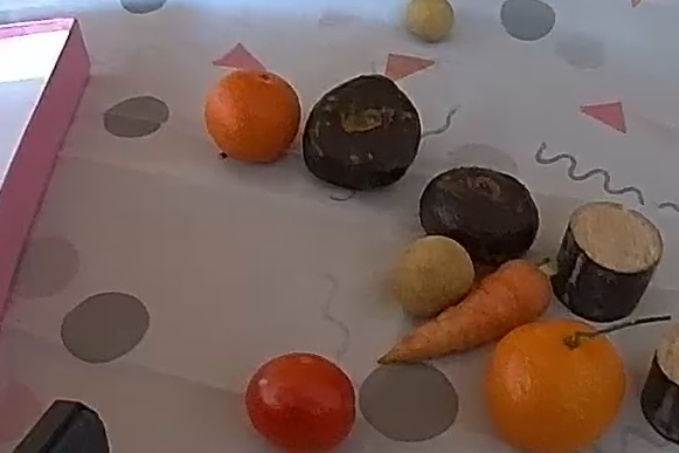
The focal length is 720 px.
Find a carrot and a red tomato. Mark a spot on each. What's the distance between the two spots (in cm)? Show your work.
Carrot: pixel (472, 307), depth ≈ 23.0 cm
Red tomato: pixel (300, 400), depth ≈ 18.8 cm
Offset across the image ≈ 5.4 cm
Depth offset = 23.0 − 18.8 = 4.2 cm
Straight-line distance = √(offset across the image² + depth offset²) = √(5.4² + 4.2²) = 6.8 cm
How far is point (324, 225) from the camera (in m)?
0.27
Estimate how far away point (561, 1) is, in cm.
39.5
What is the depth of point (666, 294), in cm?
25.5
